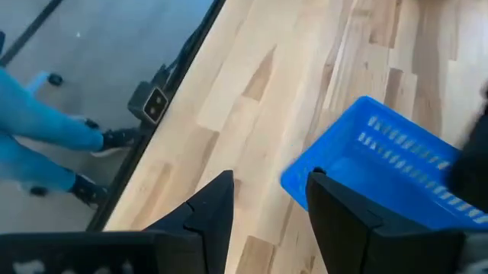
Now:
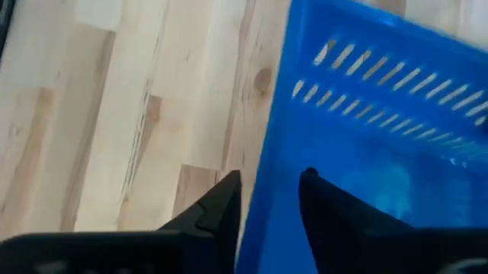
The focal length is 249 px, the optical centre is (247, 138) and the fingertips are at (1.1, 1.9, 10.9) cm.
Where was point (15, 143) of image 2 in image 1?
[141, 197]
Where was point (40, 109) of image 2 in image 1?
[161, 177]
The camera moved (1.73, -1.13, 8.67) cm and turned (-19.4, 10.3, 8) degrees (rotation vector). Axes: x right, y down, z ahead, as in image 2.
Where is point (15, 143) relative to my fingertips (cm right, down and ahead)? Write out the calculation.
Same point in image 1: (141, 197)
Lens distortion: small
Corrected for the turn = (141, 197) rotated by (19.4, -10.3, -8) degrees = (92, 131)
Parallax in x = 92 - 15 = 77 px
Pixels from centre = 92 - 247 = -155 px
Depth = (focal length × move right - pixels from centre × move ahead) / parallax = (249 × 1.73 - (-155) × 8.67) / 77 = (430.77 - (-1343.85)) / 77 = 1774.62 / 77 = 23.0 cm
Right of the camera ≈ -21.8 cm
Down from the camera ≈ 0.4 cm
Offset = (right, down, depth) - fingertips = (-21.8, 0.4, 23.0) - (1.1, 1.9, 10.9) = (-22.9, -1.5, 12.1) cm
Between the fingers? no
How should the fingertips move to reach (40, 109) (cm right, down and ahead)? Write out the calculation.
Same point in image 1: (161, 177)
Lens distortion: small
Corrected for the turn = (161, 177) rotated by (19.4, -10.3, -8) degrees = (108, 108)
Parallax in x = 108 - 40 = 68 px
Pixels from centre = 108 - 247 = -139 px
Depth = (focal length × move right - pixels from centre × move ahead) / parallax = (249 × 1.73 - (-139) × 8.67) / 68 = (430.77 - (-1205.13)) / 68 = 1635.9 / 68 = 24.1 cm
Right of the camera ≈ -20.4 cm
Down from the camera ≈ -2.9 cm
Offset = (right, down, depth) - fingertips = (-20.4, -2.9, 24.1) - (1.1, 1.9, 10.9) = (-21.5, -4.8, 13.2) cm
Between the fingers? no
